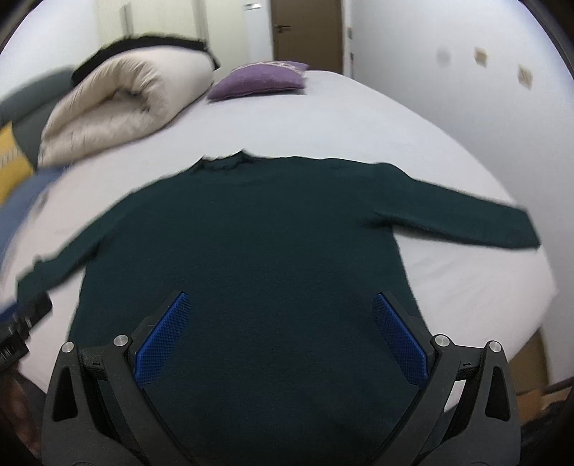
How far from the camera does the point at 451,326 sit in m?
0.22

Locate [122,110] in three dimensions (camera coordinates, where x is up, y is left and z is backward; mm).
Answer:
(517, 693, -633)

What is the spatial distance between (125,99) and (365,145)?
943 millimetres

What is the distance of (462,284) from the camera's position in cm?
25.4

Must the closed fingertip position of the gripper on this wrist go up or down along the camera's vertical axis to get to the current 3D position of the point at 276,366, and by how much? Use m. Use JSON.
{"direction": "down", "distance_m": 0.106}

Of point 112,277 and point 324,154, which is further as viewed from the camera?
point 324,154

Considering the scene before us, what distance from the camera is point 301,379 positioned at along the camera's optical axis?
19.1cm

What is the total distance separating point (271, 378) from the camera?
0.636 feet

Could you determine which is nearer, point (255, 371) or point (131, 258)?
point (255, 371)

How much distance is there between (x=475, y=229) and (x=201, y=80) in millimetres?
1289

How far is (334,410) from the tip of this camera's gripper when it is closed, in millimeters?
154

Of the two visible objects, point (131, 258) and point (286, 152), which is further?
point (286, 152)

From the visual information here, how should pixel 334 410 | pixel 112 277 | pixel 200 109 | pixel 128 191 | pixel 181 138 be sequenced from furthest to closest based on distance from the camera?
pixel 200 109
pixel 181 138
pixel 128 191
pixel 112 277
pixel 334 410

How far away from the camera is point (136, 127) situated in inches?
25.83

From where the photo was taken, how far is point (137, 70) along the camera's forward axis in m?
0.51

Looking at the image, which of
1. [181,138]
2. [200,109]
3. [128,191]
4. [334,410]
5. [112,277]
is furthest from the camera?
[200,109]

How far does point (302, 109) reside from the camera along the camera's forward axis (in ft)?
2.64

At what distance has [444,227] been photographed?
31.3cm

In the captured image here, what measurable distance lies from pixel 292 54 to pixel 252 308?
278.3 cm

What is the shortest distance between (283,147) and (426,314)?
530 millimetres

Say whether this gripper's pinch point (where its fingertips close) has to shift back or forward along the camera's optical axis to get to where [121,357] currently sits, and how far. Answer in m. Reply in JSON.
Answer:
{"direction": "back", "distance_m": 0.073}

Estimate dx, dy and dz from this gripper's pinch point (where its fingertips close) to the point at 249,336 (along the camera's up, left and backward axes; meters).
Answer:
(-0.084, 0.044, -0.103)

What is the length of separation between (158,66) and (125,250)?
74.6 centimetres

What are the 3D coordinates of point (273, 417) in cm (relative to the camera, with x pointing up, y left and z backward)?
(-18.6, 1.4, -16.4)

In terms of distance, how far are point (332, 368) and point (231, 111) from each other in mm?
983

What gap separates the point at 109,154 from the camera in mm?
710

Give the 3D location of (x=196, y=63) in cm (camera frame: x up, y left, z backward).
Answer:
(91.5, 48.9, -86.2)
